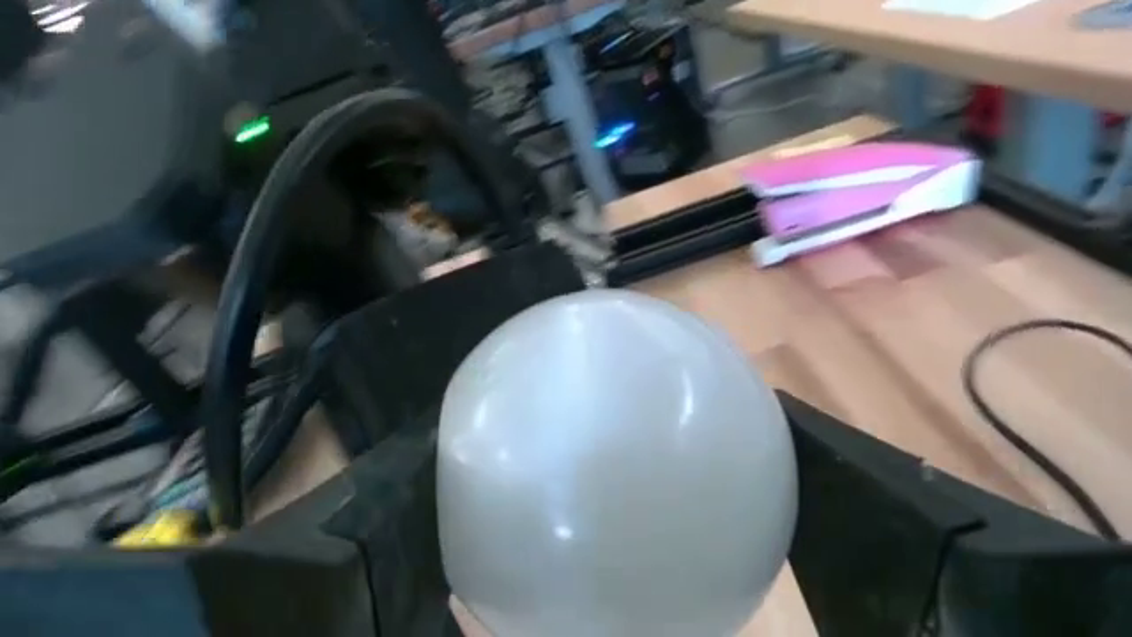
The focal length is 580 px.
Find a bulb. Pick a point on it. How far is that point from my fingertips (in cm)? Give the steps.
Where the fingertips would meet: pixel (622, 419), depth ≈ 10.9 cm
Bulb: pixel (619, 475), depth ≈ 7.1 cm
Ahead = object depth - fingertip depth = 7.1 - 10.9 = -3.8 cm
Right of the fingertips ≈ -0.4 cm
Down from the fingertips ≈ 0.0 cm
Total distance = √(ahead² + right² + down²) = √((-3.8)² + (-0.4)² + 0.0²) = 3.8 cm
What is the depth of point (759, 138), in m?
2.377
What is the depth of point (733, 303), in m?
0.437
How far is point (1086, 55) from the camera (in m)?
0.423
